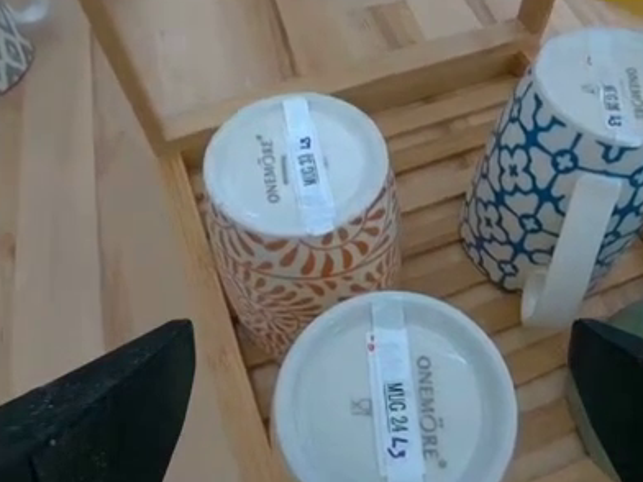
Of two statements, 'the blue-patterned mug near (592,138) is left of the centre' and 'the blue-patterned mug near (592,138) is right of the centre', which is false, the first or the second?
the first
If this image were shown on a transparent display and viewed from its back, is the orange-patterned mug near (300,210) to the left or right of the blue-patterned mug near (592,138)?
right
